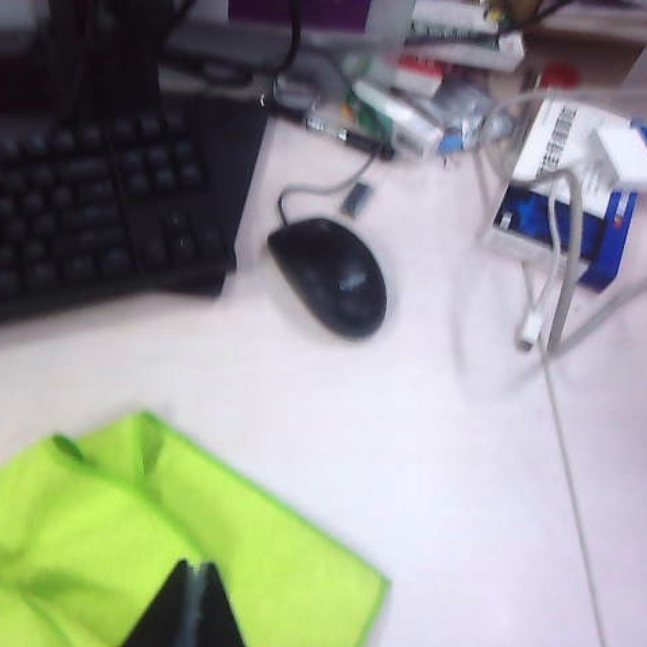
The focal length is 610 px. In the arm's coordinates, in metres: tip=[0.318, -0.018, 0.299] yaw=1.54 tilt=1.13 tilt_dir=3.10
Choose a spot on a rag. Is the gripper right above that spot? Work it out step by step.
Rag: pixel (138, 541)
Going straight down, the gripper lands: below the image
Offset right in the image ≈ -0.048 m
Offset up in the image ≈ 0.073 m
Image right, in the arm's axes = (cos(yaw), sin(yaw)) = (cos(1.54), sin(1.54)) = (0.031, 1.000)
Image up, in the arm's axes = (-sin(yaw), cos(yaw)) = (-1.000, 0.031)
Move = offset right × image right + offset up × image up = -0.048 × (0.031, 1.000) + 0.073 × (-1.000, 0.031) = (-0.074, -0.046) m
Target = tip + move = (0.318, -0.018) + (-0.074, -0.046) = (0.244, -0.064) m
Length of the move = √((-0.074)² + (-0.046)²) = 0.087 m
Lined up (within 0.02 m)? 0.087 ≥ 0.02, so no
